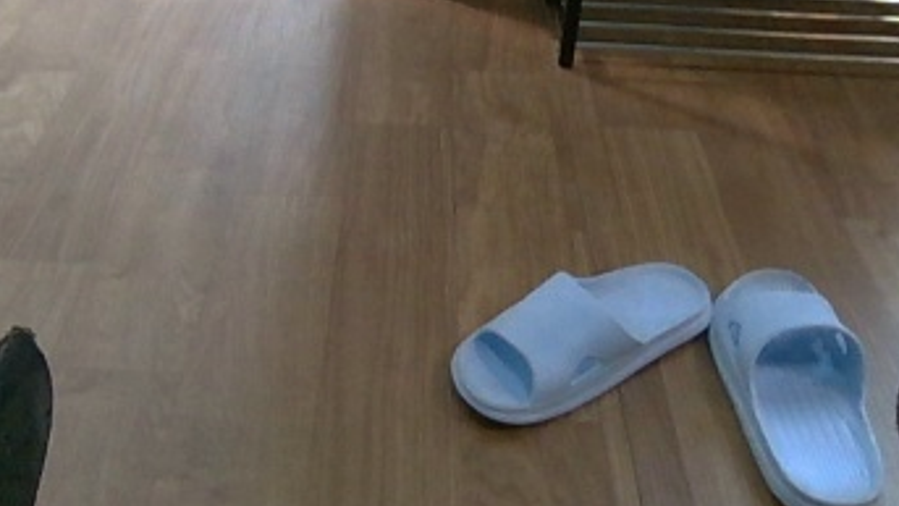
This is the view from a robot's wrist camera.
Operator: How far into the scene is the pale blue slide at (x=577, y=331), counting from the camera (cm)? Reply in plain English.
Robot: The pale blue slide at (x=577, y=331) sits about 78.8 cm away.
Operator: What gripper opening do I need for the pale blue slide at (x=577, y=331) (cm)? Reply in plain English.
Robot: I'd put it at 9.4 cm.
